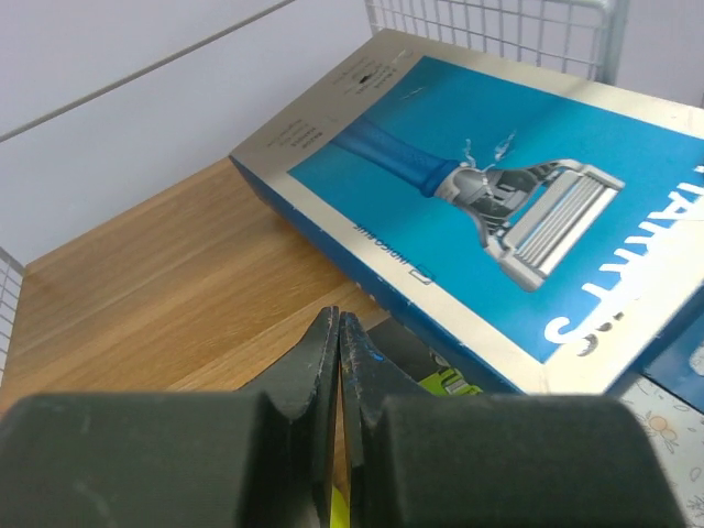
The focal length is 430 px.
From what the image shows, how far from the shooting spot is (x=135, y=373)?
0.654 feet

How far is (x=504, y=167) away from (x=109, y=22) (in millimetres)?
330

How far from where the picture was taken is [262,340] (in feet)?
0.630

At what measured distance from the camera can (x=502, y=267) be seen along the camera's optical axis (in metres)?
0.147

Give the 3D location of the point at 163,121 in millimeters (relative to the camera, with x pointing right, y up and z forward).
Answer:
(-164, 133, 389)

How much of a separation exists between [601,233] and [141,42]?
0.366m

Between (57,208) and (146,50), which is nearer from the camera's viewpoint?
(146,50)

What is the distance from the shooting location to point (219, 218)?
0.265 meters

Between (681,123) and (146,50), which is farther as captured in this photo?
(146,50)

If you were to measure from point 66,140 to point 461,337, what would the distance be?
1.287 feet

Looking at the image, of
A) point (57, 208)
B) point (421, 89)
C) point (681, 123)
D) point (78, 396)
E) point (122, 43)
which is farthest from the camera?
point (57, 208)

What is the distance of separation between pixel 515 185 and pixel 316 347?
106 mm

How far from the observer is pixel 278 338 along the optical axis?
0.624ft

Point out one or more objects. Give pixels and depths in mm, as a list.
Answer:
- blue pack (473, 231): 159 mm
- wooden board (166, 286): 234 mm

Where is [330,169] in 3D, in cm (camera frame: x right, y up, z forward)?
(-0.6, 4.7, 20.6)

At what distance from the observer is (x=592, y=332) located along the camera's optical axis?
123 millimetres

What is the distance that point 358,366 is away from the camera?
0.304ft

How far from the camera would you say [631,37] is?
457 millimetres
